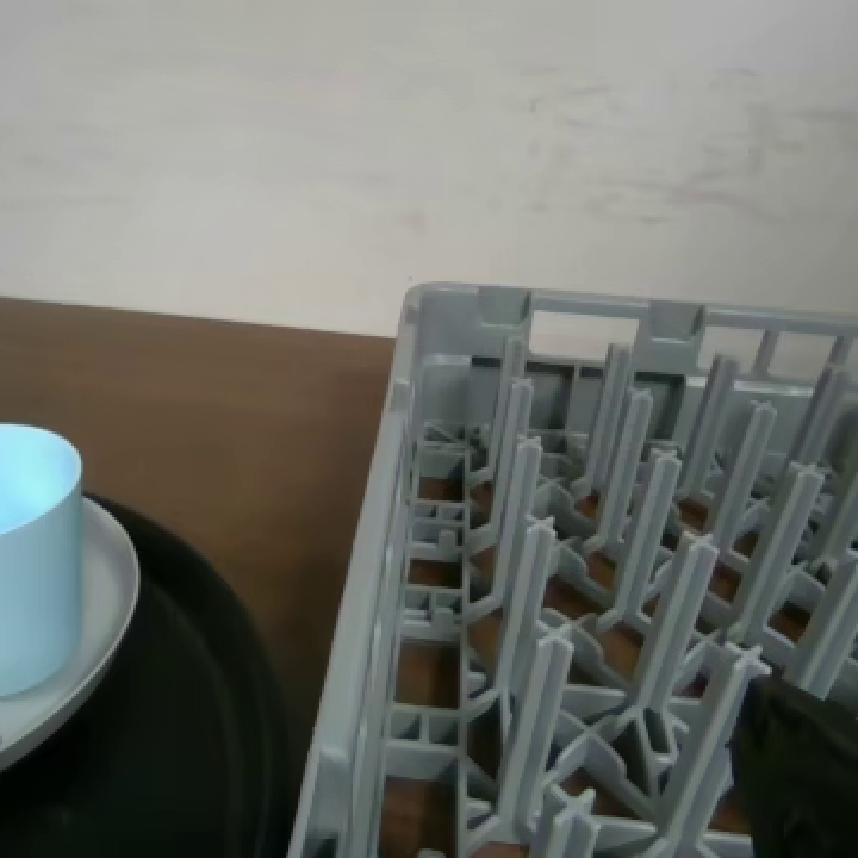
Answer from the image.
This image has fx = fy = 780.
the round black tray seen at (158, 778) lateral side relative to the gripper: Left.
fingers-to-round black tray vertical offset, tool frame: 6 inches down.
